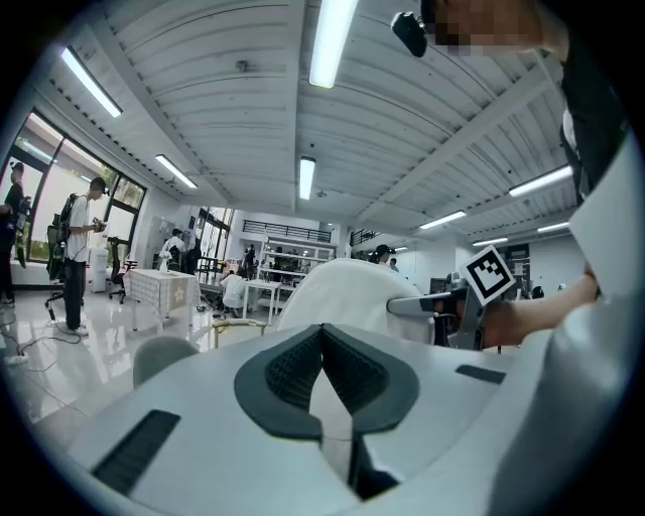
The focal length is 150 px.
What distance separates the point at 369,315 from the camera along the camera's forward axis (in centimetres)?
23.8

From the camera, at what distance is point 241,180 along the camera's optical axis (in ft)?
9.82

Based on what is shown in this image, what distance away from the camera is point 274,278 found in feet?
12.52

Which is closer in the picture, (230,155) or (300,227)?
(230,155)

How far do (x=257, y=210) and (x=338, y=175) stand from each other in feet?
8.40

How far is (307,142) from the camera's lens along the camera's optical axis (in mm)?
1881

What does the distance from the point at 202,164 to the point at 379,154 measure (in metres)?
3.23

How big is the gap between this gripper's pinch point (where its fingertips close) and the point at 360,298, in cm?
15.7

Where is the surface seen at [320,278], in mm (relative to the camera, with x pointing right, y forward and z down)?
(2, 275, 47)

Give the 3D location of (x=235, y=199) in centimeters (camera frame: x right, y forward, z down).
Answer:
(-243.9, 392.8, -156.1)

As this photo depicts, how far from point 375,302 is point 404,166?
2.66 m

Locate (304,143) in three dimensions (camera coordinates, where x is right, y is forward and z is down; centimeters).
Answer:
(-21.7, 190.3, -157.2)

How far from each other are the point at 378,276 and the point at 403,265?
18.979ft

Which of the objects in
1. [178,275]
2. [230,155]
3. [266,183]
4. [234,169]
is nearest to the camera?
[178,275]

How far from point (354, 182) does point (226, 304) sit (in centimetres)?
336.6

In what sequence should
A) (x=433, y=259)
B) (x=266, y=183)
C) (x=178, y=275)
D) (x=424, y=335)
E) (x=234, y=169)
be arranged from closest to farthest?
(x=424, y=335) → (x=178, y=275) → (x=234, y=169) → (x=266, y=183) → (x=433, y=259)

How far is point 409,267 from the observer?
5.03 m

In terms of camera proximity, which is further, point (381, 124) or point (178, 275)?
point (178, 275)

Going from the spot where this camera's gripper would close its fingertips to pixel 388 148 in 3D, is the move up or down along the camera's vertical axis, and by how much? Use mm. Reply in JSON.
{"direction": "up", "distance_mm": 1516}

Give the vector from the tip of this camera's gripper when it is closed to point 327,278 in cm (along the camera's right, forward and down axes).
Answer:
(0.5, 16.4, -0.7)

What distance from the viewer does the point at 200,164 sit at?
2251 mm

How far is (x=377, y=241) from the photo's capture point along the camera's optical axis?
533.0 cm

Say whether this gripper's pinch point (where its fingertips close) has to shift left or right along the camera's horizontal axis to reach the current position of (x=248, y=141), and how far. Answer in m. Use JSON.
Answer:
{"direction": "left", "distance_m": 1.078}

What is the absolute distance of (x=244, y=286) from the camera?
2.67 m

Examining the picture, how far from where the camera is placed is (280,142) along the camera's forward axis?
1.89 m

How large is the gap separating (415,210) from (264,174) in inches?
140.70

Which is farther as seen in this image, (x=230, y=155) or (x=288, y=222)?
(x=288, y=222)
